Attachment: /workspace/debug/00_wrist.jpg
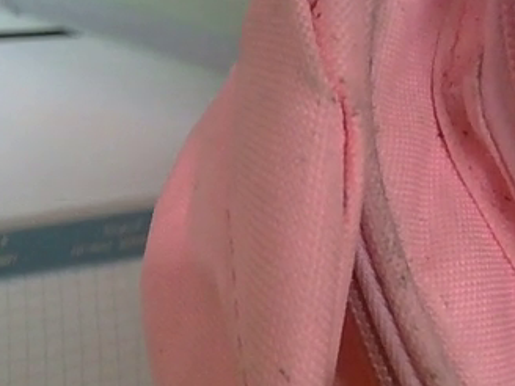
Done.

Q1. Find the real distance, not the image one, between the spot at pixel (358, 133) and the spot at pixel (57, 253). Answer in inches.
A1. The distance is about 5.5 inches.

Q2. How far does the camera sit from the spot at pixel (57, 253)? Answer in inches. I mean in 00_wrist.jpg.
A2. Approximately 7.7 inches.

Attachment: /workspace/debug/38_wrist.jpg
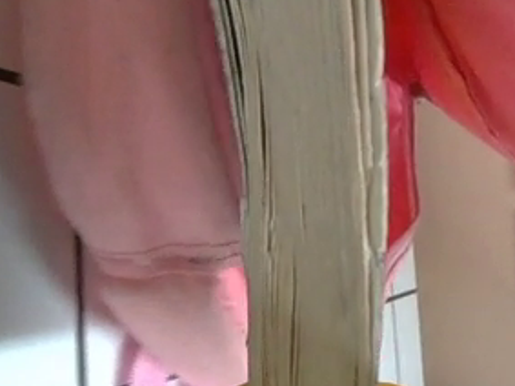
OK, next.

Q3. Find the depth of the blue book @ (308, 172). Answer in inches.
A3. Maybe 2.4 inches.

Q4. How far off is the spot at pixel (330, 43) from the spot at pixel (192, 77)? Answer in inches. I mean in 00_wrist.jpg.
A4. They're about 5.9 inches apart.

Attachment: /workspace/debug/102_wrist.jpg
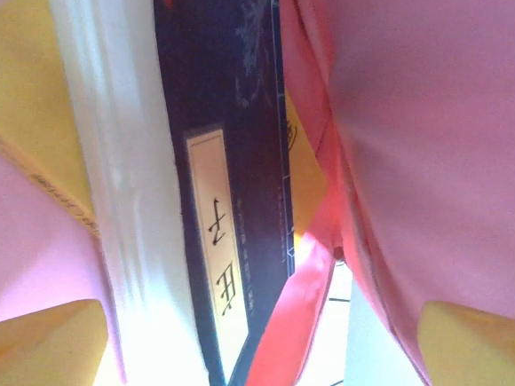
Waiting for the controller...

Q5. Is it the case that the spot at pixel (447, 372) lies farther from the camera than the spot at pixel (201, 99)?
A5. nope

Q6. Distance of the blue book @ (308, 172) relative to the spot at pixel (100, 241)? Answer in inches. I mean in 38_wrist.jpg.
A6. Best guess: 6.5 inches.

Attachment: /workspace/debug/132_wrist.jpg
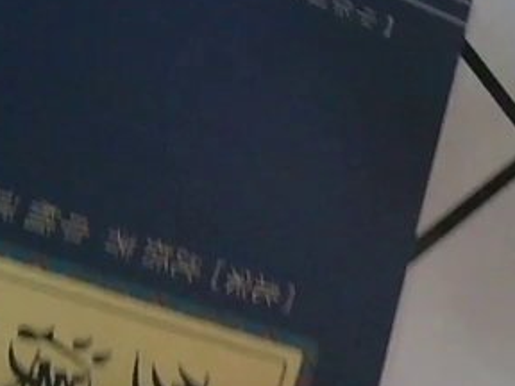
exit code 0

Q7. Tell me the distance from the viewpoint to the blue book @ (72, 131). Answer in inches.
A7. Maybe 5.1 inches.

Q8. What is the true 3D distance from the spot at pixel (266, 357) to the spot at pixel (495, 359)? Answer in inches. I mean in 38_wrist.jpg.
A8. Roughly 27.6 inches in a straight line.

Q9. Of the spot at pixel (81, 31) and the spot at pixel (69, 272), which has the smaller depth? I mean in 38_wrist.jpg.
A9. Going with the spot at pixel (81, 31).

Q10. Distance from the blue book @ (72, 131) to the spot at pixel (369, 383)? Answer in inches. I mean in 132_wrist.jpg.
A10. approx 2.7 inches

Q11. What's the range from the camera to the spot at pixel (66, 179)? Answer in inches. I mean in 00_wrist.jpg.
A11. Somewhere near 8.3 inches.

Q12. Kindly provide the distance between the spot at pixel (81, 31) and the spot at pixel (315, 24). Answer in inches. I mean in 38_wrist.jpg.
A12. Around 6.1 inches.

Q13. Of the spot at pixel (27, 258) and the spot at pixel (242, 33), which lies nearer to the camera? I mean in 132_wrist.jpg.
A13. Going with the spot at pixel (27, 258).

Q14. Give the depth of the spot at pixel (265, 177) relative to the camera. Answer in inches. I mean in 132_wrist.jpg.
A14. The depth is 5.2 inches.

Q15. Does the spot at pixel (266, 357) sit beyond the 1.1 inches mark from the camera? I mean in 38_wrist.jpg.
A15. yep

